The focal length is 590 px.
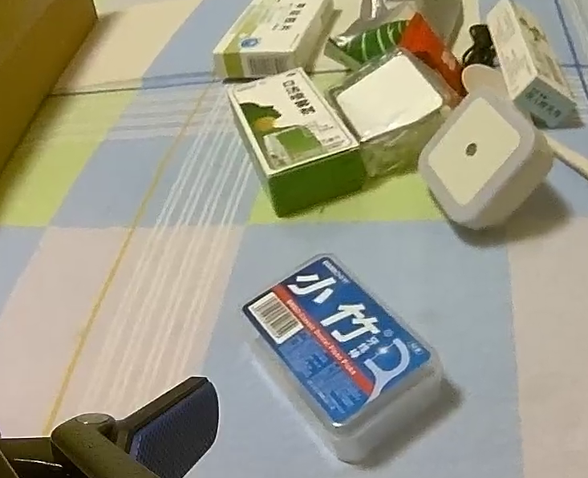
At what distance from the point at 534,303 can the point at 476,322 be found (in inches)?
1.22

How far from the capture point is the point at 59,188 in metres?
0.415

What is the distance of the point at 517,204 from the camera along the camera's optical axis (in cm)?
29.5

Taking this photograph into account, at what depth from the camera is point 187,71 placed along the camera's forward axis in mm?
502

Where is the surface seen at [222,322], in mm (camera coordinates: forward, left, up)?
(303, 37, -42)

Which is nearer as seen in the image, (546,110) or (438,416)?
(438,416)

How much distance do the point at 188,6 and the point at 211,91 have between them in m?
0.189

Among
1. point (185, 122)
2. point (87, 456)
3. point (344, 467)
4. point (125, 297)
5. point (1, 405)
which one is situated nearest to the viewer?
point (87, 456)

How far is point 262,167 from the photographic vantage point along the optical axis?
0.338 meters

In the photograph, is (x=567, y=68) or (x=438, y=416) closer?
(x=438, y=416)

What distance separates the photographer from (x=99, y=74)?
21.03 inches

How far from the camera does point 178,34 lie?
21.92 inches

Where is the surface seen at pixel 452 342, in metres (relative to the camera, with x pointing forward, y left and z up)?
(0.270, -0.073, -0.048)

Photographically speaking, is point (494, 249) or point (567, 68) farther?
point (567, 68)

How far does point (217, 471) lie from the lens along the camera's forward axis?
0.245m

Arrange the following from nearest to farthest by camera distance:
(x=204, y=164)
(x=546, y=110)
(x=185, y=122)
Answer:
(x=546, y=110) < (x=204, y=164) < (x=185, y=122)

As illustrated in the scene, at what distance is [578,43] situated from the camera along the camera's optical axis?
439 millimetres

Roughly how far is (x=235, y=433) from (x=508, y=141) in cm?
19.1

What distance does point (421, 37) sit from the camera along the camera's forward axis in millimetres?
396

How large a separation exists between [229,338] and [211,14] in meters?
0.397

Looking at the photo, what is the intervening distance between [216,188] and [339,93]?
10.1 cm

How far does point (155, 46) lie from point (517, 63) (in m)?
0.344

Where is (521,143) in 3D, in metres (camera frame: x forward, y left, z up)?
(0.275, -0.110, 0.047)
